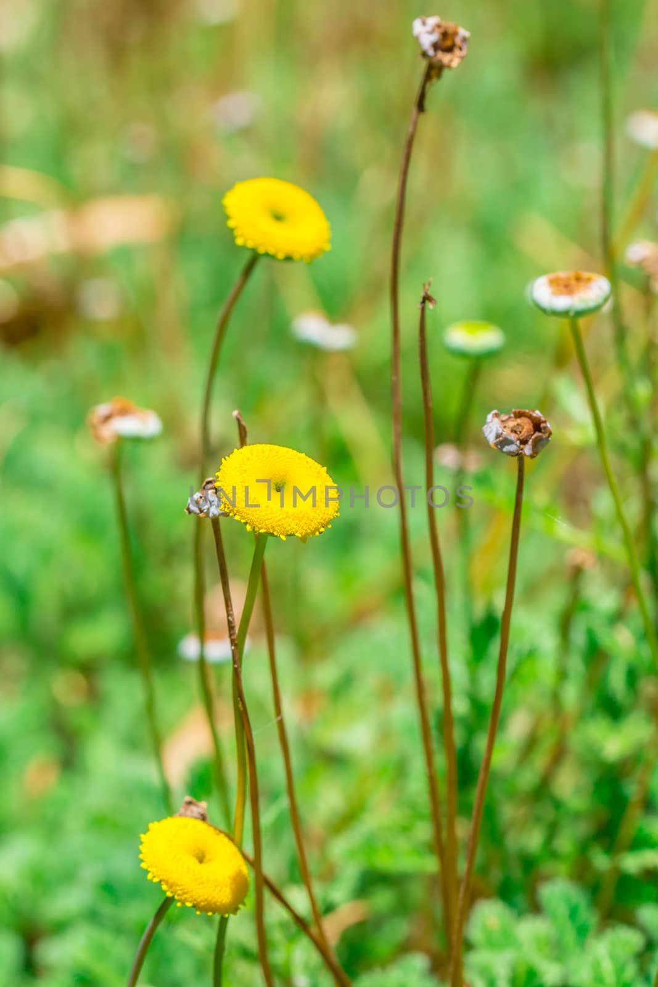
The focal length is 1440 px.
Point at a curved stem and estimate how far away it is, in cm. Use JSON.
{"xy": [403, 509], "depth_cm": 16.4}
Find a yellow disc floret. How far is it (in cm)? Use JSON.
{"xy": [277, 491], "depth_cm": 14.6}
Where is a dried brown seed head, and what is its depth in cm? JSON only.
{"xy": [123, 422], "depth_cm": 19.7}
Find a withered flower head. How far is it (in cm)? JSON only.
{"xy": [570, 292], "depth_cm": 16.9}
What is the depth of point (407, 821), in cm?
21.0
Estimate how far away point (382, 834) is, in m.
0.207
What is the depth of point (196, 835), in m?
0.146
